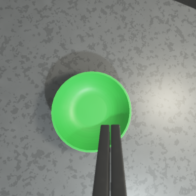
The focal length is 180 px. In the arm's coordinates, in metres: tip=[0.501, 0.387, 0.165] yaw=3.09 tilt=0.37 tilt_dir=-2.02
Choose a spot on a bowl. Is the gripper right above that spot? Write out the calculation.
Bowl: at (89, 109)
Going straight down, the gripper lands at: (94, 114)
Offset right in the picture: about -0.009 m
Offset up in the picture: about 0.010 m
Picture right, in the arm's axes = (cos(yaw), sin(yaw)) = (cos(3.09), sin(3.09)) = (-0.999, 0.052)
Picture up, in the arm's axes = (-sin(yaw), cos(yaw)) = (-0.052, -0.999)
Move = offset right * picture right + offset up * picture up = -0.009 * (-0.999, 0.052) + 0.010 * (-0.052, -0.999) = (0.008, -0.010) m
Goal = tip + move = (0.501, 0.387) + (0.008, -0.010) = (0.509, 0.377) m
Distance to move = sqrt(0.008^2 + (-0.010)^2) = 0.013 m
Lined up (within 0.02 m)? 0.013 < 0.02, so yes
